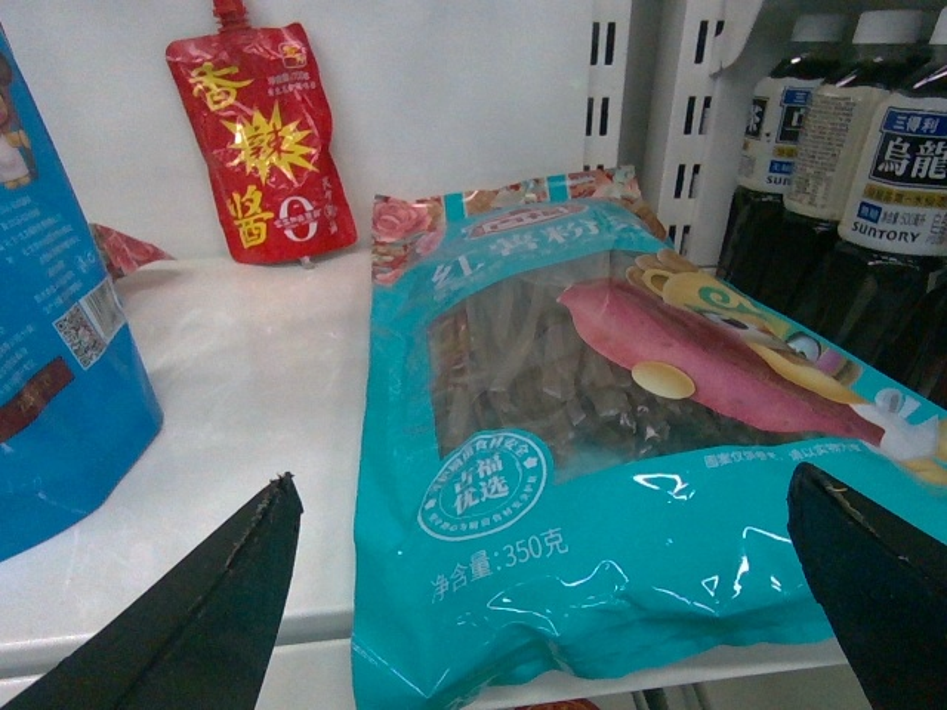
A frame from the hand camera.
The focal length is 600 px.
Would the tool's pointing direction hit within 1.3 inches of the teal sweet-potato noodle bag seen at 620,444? no
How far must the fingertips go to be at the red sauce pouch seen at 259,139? 38.5 centimetres
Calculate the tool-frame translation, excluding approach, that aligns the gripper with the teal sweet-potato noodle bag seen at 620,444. 3.2 centimetres to the right / 4.0 centimetres down
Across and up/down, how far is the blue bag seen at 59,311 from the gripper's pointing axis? 16.0 centimetres to the left / 2.0 centimetres down
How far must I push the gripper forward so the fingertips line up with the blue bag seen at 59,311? 12.0 centimetres
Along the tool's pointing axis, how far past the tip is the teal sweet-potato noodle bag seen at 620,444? 6.8 centimetres
